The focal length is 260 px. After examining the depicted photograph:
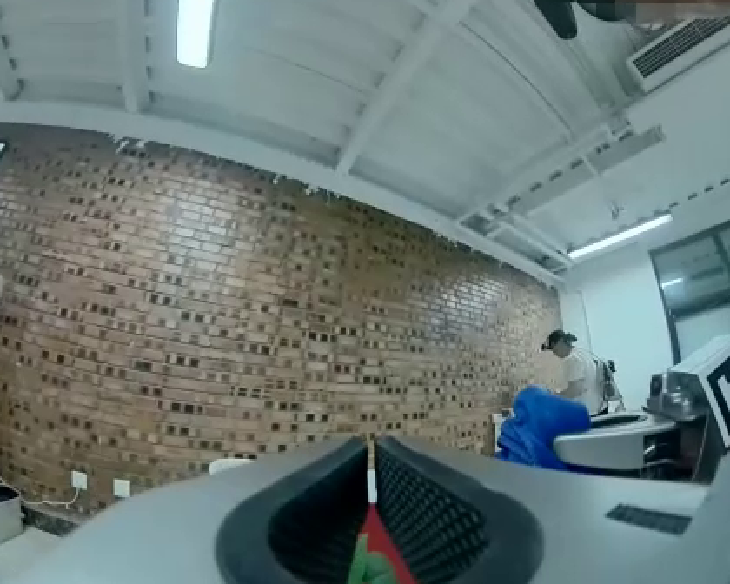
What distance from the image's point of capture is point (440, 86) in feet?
5.641

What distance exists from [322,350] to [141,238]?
1.384 metres

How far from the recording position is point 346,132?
7.167 ft

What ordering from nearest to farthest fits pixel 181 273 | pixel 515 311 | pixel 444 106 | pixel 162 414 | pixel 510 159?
pixel 162 414 → pixel 181 273 → pixel 444 106 → pixel 510 159 → pixel 515 311

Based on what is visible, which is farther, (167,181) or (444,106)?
(444,106)

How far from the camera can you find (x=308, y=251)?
1913 millimetres

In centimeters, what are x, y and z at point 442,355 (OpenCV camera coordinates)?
(67.0, 55.0, 219.7)

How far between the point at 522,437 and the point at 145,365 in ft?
5.637

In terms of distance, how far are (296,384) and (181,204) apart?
1.440 metres

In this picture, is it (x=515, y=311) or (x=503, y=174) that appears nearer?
(x=503, y=174)

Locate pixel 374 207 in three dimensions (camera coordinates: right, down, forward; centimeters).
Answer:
(8.5, -77.5, 236.9)

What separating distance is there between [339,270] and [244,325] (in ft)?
2.621

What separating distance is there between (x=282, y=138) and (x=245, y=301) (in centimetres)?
160.7

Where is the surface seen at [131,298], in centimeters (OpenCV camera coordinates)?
(-136.9, 2.4, 126.9)

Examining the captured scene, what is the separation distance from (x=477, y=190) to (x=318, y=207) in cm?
178.6

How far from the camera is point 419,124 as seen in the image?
2056 millimetres

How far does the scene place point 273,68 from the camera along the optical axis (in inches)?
62.87

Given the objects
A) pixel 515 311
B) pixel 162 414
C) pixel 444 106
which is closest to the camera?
pixel 162 414

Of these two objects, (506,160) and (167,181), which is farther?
(506,160)

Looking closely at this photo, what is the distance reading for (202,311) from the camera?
4.745ft

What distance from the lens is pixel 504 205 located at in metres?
2.571

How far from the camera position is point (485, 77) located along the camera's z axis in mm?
1595

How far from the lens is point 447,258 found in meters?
2.629
